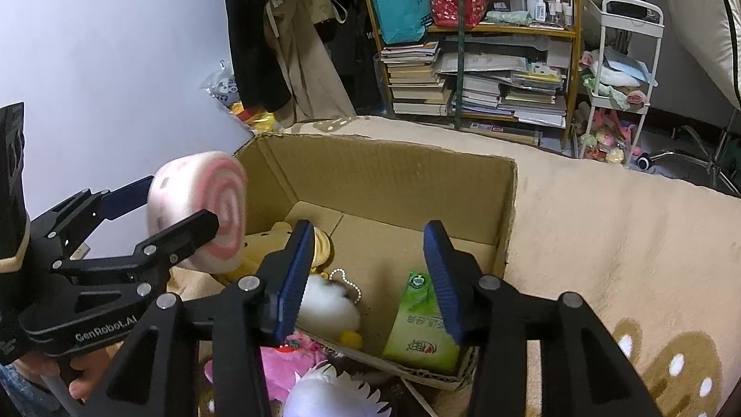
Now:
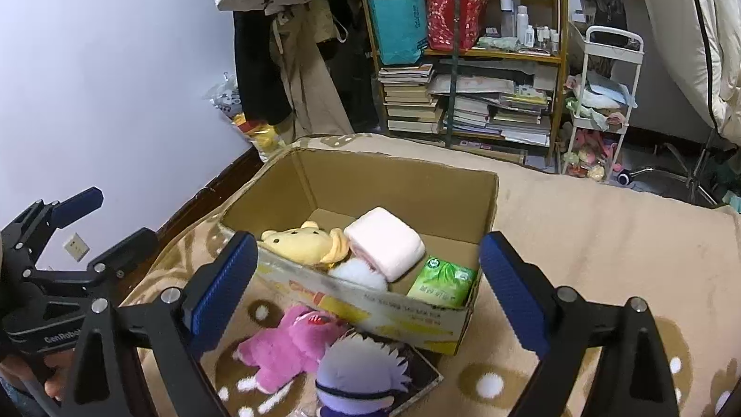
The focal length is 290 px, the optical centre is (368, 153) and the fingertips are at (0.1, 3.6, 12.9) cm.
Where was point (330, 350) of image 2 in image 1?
[299, 384]
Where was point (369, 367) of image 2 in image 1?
[341, 413]
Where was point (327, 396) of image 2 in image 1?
out of view
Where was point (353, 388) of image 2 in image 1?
out of view
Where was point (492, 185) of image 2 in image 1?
[507, 173]
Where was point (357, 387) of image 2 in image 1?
out of view
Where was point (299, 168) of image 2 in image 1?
[269, 156]
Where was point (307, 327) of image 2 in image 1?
[271, 353]
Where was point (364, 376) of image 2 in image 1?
out of view
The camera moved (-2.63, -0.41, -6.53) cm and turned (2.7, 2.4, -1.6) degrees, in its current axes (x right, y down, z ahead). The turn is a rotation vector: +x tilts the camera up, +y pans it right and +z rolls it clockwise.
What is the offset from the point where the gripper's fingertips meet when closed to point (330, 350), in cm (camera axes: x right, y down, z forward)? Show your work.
Match in image 1: (299, 384)
Lens distortion: too large to triangulate
Depth ~ 20.0 cm
Right of the camera ~ -3.2 cm
Down from the camera ~ 16.4 cm
From the fingertips = (right, down, depth) - fingertips = (-3.2, 16.4, 20.0) - (0.1, 3.6, 12.9) = (-3.3, 12.8, 7.1) cm
Between the fingers? no
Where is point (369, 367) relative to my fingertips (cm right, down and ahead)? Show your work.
Match in image 1: (341, 413)
Lens distortion: too large to triangulate
Depth ~ 17.6 cm
Right of the camera ~ 0.0 cm
Down from the camera ~ 16.2 cm
From the fingertips = (right, down, depth) - fingertips = (0.0, 16.2, 17.6) - (0.1, 3.6, 12.9) = (-0.1, 12.6, 4.7) cm
Between the fingers? no
